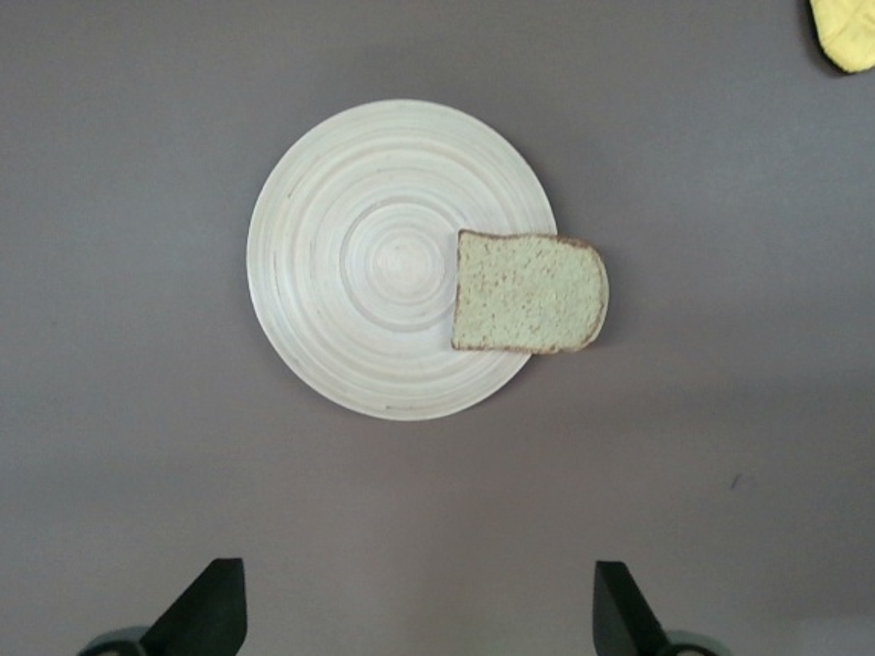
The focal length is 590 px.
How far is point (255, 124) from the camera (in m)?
0.586
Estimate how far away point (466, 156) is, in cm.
55.8
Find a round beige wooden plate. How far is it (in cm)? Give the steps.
Position in the image: (365, 205)
Endpoints: (362, 412), (430, 102)
Size in the image = √((430 - 362)² + (412 - 102)²) = 317 px
Actual size ≈ 30.8 cm
Depth = focal length · actual size / size in the image = 590 · 30.8 / 317 = 57.3 cm
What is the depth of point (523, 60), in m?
0.567
